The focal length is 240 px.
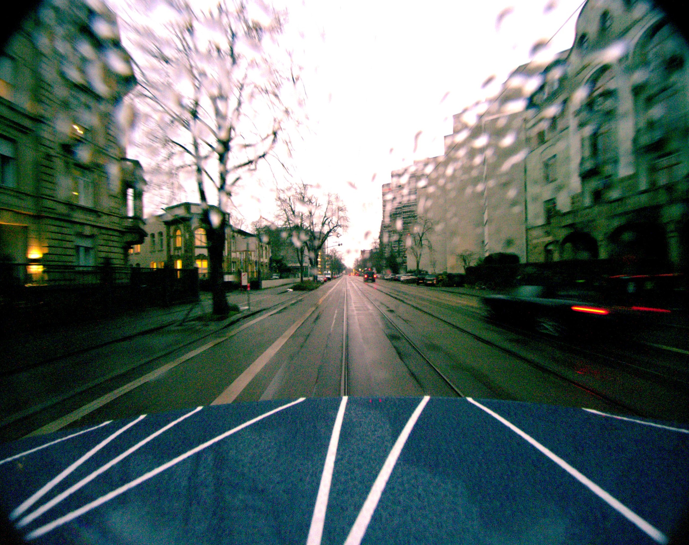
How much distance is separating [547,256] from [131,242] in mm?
32025

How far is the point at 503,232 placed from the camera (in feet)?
93.4

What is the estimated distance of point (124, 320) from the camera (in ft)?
30.6

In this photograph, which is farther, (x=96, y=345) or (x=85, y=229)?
(x=85, y=229)

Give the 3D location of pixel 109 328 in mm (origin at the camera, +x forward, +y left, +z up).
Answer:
(7956, 7787, -1753)

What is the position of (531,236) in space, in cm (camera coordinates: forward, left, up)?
(2224, -1710, 354)

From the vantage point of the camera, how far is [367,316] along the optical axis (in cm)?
938

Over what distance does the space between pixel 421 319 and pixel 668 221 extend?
1322cm

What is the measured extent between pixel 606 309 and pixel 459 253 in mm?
34917

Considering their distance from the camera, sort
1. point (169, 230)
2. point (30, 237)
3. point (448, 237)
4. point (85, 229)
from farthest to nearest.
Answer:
point (448, 237) → point (169, 230) → point (85, 229) → point (30, 237)

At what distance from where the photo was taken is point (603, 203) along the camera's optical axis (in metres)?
14.0

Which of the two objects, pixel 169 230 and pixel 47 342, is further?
pixel 169 230

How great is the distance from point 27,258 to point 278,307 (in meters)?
11.9

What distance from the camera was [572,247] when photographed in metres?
18.3

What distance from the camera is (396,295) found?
17.2 m

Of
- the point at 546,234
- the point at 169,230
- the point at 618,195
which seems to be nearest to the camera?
the point at 618,195

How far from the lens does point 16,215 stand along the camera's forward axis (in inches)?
434

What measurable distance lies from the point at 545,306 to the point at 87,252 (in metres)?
22.1

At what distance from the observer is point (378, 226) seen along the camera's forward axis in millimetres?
53271

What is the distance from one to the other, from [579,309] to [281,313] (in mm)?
9918

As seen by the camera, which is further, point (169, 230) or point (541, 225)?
point (169, 230)

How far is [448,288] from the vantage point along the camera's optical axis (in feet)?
76.8

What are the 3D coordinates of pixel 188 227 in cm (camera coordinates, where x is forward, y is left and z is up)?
(2617, 1704, 515)
